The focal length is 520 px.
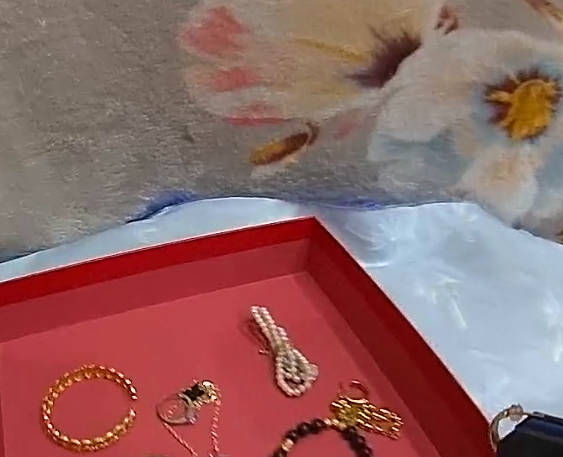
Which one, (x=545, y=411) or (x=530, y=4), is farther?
(x=530, y=4)

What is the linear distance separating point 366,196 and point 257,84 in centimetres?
13.5

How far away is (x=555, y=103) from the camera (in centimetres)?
37.5

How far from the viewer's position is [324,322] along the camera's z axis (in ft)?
1.151

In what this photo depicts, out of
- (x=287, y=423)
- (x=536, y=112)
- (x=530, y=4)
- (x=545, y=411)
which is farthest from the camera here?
(x=536, y=112)

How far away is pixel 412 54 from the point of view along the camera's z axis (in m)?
0.351

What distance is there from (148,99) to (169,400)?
8.22 inches

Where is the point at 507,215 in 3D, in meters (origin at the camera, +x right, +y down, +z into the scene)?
(0.206, -0.021, 0.442)

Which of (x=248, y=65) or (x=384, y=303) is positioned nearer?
(x=384, y=303)

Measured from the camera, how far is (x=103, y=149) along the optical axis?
0.372 m

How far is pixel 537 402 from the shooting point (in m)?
0.306

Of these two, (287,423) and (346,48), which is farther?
(346,48)

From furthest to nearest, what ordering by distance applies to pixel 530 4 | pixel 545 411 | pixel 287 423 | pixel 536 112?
pixel 536 112
pixel 530 4
pixel 545 411
pixel 287 423

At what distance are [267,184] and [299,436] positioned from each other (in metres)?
0.206

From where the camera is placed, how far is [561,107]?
0.376 metres

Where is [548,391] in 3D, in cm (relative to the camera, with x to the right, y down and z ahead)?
(19.0, 10.0, 31.2)

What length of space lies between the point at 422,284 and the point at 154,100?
9.25 inches

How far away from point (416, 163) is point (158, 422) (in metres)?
0.282

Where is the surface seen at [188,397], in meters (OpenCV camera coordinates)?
(-0.053, 0.097, 0.280)

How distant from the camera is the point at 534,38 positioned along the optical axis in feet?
1.116

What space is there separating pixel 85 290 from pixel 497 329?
11.34 inches

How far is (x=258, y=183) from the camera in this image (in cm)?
41.0

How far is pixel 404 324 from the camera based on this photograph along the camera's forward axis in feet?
0.954
